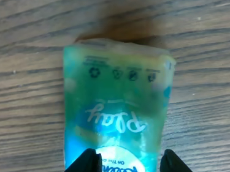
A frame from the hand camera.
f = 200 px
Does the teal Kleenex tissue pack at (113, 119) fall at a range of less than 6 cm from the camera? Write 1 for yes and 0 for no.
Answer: 0
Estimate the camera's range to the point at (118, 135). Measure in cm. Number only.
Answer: 9.8
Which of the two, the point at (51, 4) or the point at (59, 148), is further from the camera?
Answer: point at (59, 148)
